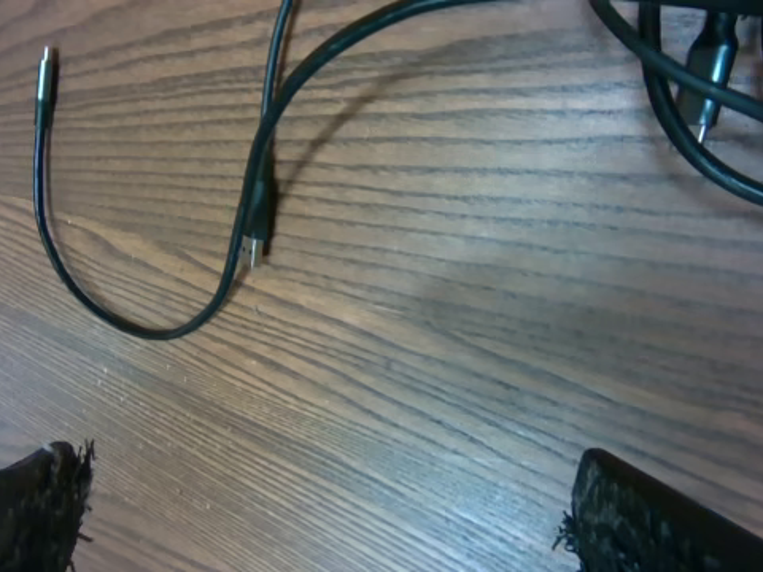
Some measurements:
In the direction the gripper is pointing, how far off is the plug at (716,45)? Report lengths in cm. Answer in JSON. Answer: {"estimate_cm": 8.0}
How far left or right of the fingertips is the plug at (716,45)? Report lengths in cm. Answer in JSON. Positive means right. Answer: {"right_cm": 10.1}
